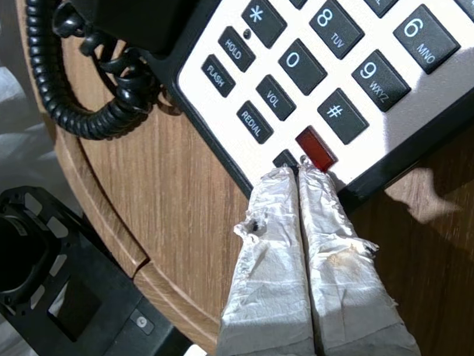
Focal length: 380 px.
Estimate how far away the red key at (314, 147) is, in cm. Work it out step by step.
Real size ≈ 1.5 cm
Edge pixels: (302, 132), (330, 167)
Size in pixels = sqrt((330 - 302)^2 + (167 - 132)^2) = 45 px
Depth = focal length * real size / size in pixels = 380 * 1.5 / 45 = 12.7 cm
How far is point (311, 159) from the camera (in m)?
0.125
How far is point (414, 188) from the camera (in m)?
0.149
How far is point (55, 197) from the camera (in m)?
0.484
